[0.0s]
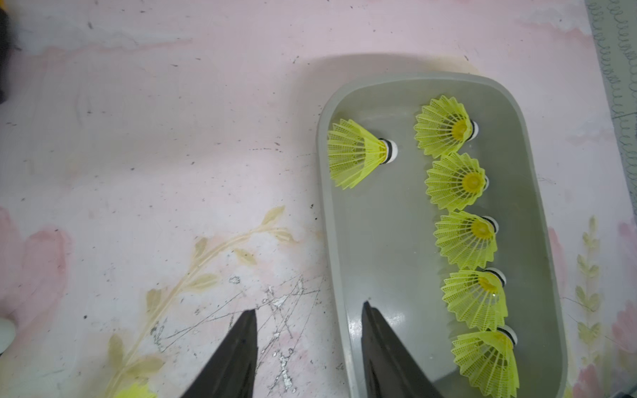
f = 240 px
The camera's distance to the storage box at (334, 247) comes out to 8.0 inches.
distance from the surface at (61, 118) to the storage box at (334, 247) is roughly 10.2 inches
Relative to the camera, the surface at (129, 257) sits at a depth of 8.3 inches.
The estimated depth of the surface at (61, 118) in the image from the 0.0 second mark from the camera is 7.8 inches.
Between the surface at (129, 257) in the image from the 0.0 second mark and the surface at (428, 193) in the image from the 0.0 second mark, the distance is 12.7 inches.
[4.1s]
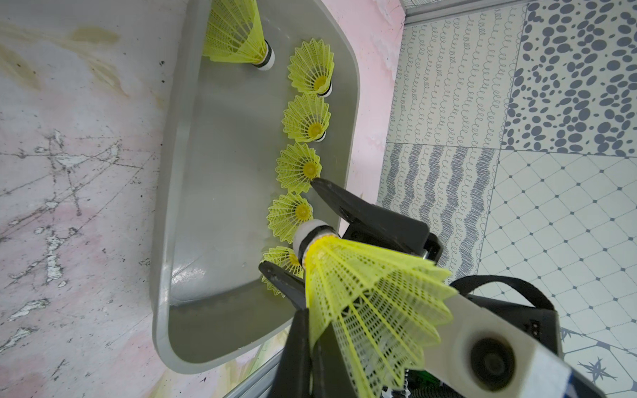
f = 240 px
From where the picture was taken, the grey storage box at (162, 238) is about 6.5 inches away.
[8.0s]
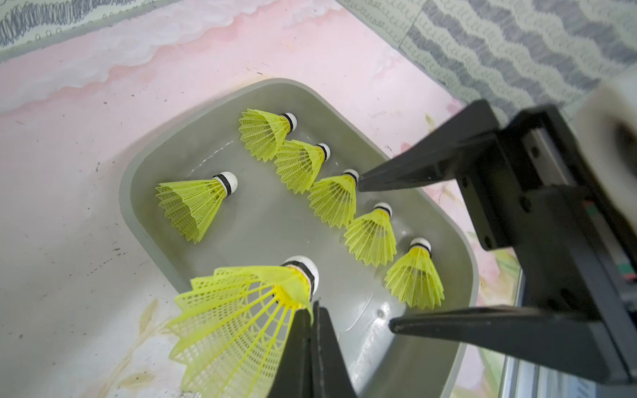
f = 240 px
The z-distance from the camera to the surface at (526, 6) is 17.2 inches.
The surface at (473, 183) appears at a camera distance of 6.4 inches.
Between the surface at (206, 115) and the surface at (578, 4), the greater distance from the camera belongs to the surface at (578, 4).
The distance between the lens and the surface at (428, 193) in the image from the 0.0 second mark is 11.9 inches.
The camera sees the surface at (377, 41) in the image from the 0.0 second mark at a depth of 11.7 inches.
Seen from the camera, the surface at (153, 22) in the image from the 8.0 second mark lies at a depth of 14.0 inches.
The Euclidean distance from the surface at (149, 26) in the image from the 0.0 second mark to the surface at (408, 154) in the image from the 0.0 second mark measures 12.1 inches.
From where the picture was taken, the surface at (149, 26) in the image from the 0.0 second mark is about 8.7 inches away.
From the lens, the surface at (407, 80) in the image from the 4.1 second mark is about 27.9 inches away.
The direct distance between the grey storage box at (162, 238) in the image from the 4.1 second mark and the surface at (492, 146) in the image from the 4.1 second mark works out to 28.1 inches.
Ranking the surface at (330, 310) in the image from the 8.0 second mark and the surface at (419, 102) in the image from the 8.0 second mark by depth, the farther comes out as the surface at (419, 102) in the image from the 8.0 second mark.
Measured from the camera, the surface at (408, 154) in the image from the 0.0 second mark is 11.8 inches away.
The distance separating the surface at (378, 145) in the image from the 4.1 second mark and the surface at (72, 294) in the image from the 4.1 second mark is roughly 23.6 inches.
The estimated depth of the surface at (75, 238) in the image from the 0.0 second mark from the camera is 7.8 inches.
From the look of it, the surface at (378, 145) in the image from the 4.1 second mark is 24.7 inches from the camera.
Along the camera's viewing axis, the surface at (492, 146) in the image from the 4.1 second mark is 23.8 inches out.
